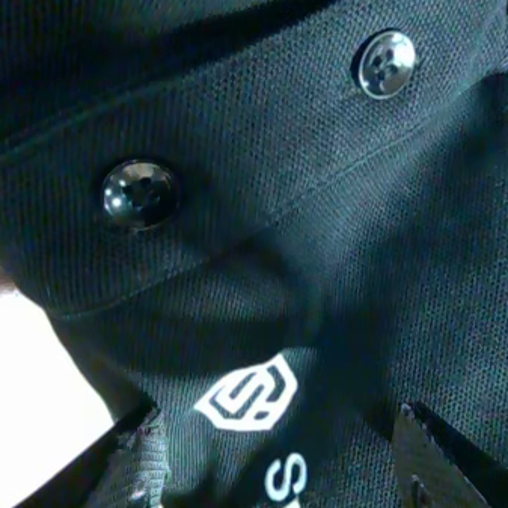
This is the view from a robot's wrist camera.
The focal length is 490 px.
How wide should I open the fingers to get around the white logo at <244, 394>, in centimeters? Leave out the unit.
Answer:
1.9
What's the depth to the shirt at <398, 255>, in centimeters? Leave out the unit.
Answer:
10.3
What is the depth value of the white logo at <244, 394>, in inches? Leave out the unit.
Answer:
3.8
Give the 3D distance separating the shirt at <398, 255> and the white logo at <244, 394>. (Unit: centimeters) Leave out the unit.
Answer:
4.2
